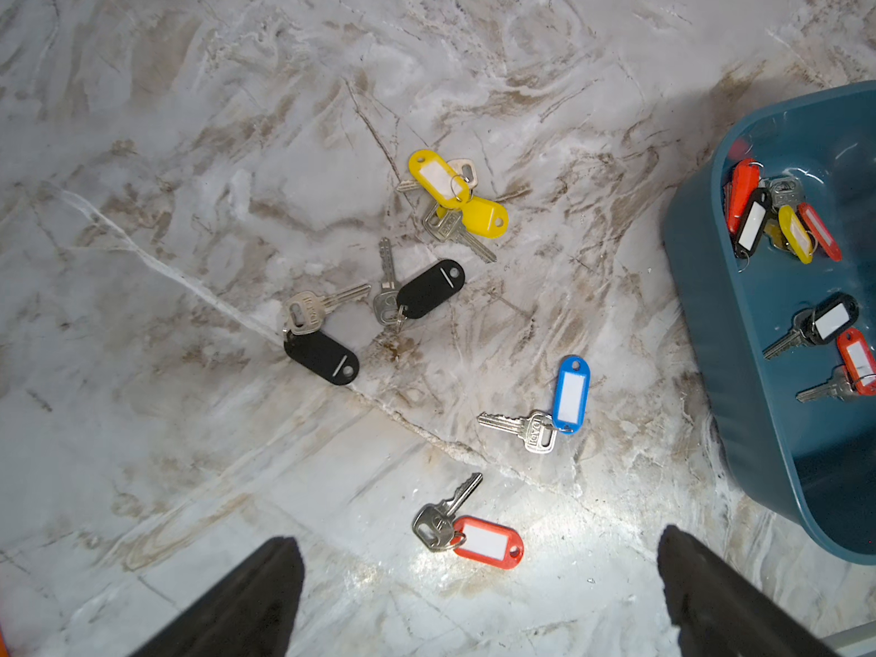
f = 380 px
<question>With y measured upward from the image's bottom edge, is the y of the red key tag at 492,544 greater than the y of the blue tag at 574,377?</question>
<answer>no</answer>
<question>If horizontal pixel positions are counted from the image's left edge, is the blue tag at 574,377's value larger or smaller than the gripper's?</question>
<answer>larger</answer>
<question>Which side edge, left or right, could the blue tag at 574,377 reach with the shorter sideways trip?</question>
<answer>right</answer>
